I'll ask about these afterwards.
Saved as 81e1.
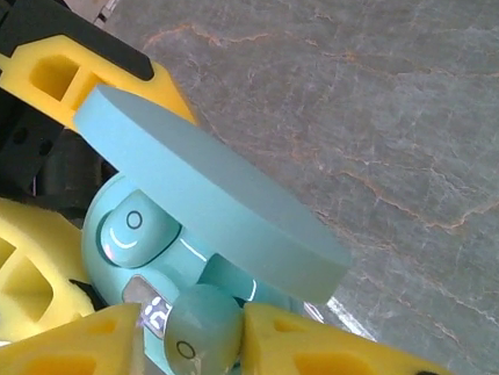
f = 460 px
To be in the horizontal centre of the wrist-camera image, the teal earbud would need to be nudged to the right.
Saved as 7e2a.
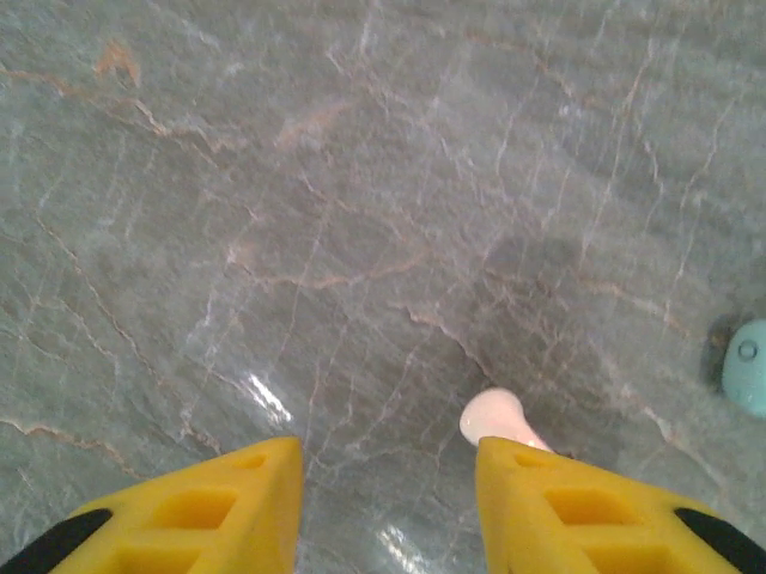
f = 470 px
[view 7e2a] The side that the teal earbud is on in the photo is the right.
